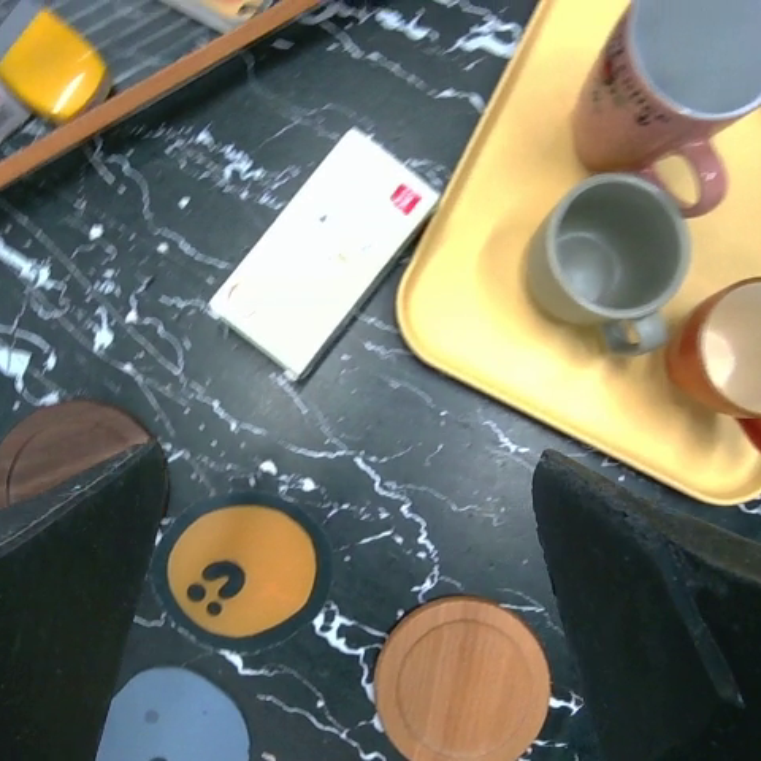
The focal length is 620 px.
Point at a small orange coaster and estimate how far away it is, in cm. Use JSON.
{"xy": [462, 673], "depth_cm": 31.3}
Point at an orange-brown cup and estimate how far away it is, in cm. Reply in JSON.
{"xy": [753, 352], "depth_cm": 31.1}
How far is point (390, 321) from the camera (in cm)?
32.9
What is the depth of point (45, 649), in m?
0.094
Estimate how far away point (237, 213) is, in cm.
32.9
